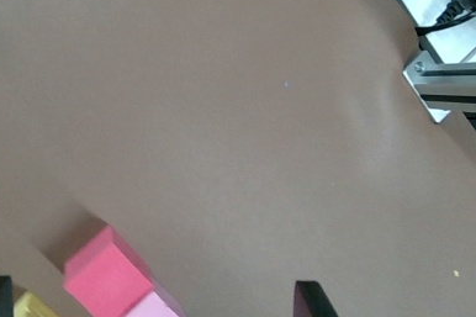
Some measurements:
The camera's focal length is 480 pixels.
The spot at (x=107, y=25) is 0mm above the work surface.
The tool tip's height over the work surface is 332mm.
